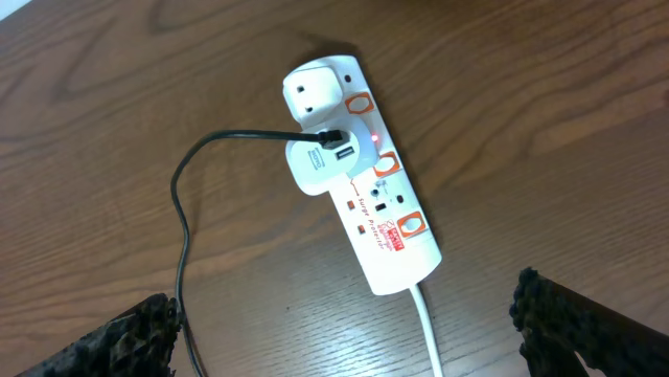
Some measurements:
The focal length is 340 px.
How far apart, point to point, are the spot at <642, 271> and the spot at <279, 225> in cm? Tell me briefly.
My estimate is 30.8cm.
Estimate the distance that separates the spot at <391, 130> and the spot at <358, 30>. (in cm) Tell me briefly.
9.4cm
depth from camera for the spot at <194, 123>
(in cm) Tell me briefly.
I'd estimate 33.9cm.
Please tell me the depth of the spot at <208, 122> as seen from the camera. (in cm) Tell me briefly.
Depth: 33.6cm.
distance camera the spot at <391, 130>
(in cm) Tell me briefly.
Around 30.3cm.
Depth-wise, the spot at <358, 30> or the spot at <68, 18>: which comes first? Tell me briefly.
The spot at <358, 30> is nearer.
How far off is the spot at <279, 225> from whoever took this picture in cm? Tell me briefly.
The spot at <279, 225> sits about 32.8cm away.
